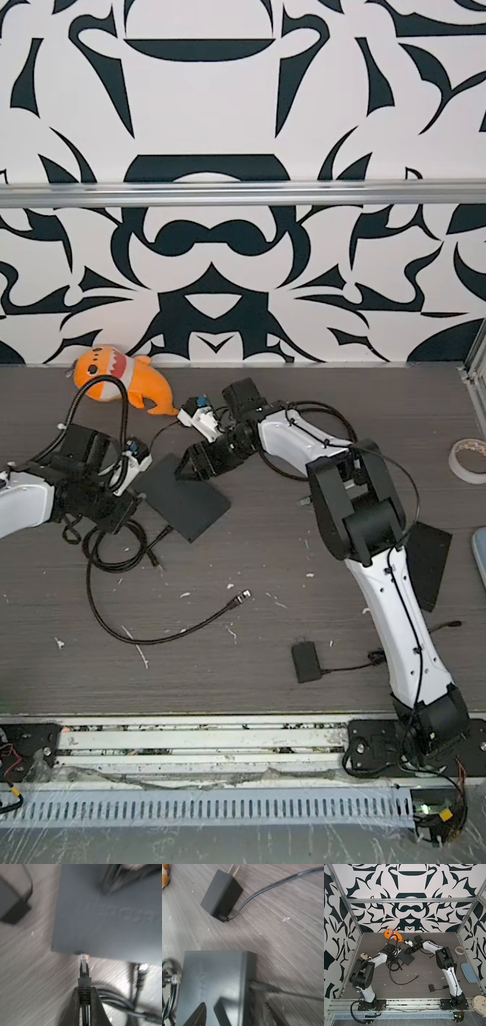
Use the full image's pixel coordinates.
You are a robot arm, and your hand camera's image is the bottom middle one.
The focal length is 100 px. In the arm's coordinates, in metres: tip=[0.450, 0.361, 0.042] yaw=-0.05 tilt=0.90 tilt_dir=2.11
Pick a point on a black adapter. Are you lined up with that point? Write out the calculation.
Black adapter: pixel (221, 894)
Where the gripper would land if lowered vertically: (234, 1007)
Error right in the image ~ -0.011 m
Error up in the image ~ 0.115 m
Image right, in the arm's axes = (cos(yaw), sin(yaw)) = (cos(-0.05), sin(-0.05)) = (0.999, -0.050)
Image up, in the arm's axes = (-sin(yaw), cos(yaw)) = (0.050, 0.999)
Move = error right * image right + error up * image up = -0.011 * (0.999, -0.050) + 0.115 * (0.050, 0.999) = (-0.005, 0.115) m
Goal = tip + move = (0.450, 0.361) + (-0.005, 0.115) = (0.445, 0.476) m
Distance to move = sqrt((-0.005)**2 + 0.115**2) = 0.115 m
Lined up (within 0.02 m)? 0.115 >= 0.02, so no
